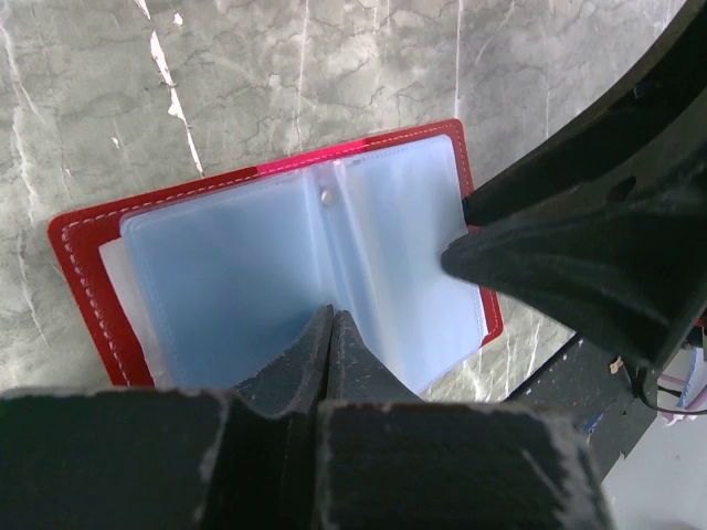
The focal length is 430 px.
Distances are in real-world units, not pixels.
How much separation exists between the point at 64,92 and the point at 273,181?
0.058 metres

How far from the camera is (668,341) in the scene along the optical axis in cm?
12.7

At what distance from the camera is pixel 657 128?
12.7 cm

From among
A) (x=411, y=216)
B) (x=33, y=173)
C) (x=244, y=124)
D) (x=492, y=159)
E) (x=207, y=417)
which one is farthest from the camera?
(x=492, y=159)

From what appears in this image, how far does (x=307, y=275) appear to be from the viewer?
0.479 ft

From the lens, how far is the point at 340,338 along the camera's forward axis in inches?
4.41

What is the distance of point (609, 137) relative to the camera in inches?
5.39

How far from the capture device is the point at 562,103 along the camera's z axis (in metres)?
0.244

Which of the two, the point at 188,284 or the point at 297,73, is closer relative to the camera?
the point at 188,284

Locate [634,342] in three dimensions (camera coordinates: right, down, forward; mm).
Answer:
(91, 24, 138)

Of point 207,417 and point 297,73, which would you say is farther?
point 297,73

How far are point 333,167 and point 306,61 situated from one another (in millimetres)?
36

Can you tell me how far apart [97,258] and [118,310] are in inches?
0.58

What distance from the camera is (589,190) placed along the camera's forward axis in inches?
4.65

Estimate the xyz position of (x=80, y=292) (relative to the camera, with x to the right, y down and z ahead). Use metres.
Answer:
(-0.070, 0.006, 0.111)

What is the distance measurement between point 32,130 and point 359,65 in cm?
10.5

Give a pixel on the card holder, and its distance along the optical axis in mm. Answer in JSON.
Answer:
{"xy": [254, 265], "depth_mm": 135}

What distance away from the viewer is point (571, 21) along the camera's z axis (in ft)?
0.798
